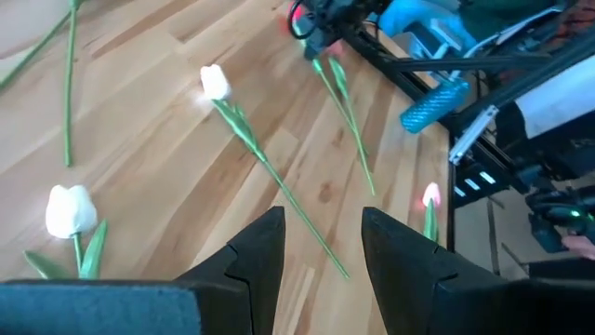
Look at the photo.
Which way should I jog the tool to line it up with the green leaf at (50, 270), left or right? left
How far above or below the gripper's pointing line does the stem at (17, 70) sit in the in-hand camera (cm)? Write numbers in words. five centimetres up
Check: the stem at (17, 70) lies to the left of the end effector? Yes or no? yes
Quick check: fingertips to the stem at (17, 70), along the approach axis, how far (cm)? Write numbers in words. twenty-two centimetres
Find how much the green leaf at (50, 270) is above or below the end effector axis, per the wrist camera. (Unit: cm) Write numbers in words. ten centimetres down
